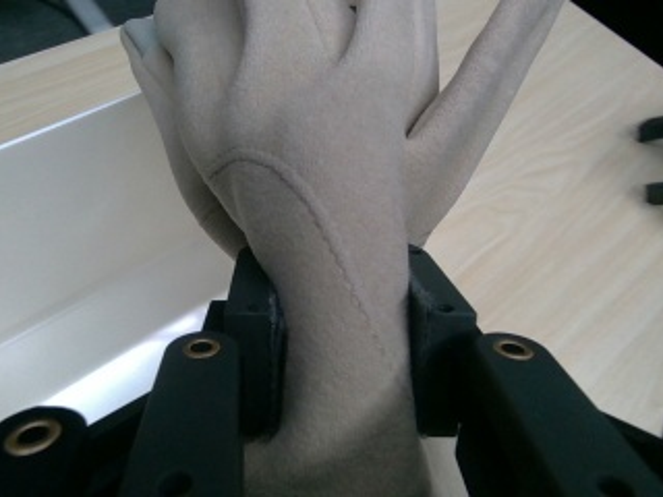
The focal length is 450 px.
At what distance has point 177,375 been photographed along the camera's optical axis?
0.208ft

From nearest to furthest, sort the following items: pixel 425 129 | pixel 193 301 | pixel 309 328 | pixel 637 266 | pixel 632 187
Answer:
pixel 309 328 < pixel 425 129 < pixel 193 301 < pixel 637 266 < pixel 632 187

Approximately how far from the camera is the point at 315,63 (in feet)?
0.308

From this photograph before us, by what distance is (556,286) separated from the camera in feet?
1.243

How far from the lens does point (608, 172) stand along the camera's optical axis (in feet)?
1.496

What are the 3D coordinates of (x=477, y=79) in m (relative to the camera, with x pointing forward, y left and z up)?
(0.114, -0.035, 0.041)

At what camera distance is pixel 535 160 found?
0.444 meters

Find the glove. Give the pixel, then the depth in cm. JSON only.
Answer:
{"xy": [318, 156], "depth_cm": 8.7}

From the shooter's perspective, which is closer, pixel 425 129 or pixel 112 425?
pixel 112 425

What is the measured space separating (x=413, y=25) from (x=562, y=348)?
0.316 meters

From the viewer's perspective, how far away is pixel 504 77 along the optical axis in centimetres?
11.7

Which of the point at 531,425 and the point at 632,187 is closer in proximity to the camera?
the point at 531,425

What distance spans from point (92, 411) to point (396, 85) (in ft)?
0.870

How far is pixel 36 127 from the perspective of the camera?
350mm

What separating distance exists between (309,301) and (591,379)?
338 millimetres

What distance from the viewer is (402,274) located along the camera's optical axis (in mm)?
91

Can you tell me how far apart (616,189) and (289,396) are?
46.4 cm

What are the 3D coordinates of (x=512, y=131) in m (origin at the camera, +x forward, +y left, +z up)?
(0.456, -0.175, 0.114)
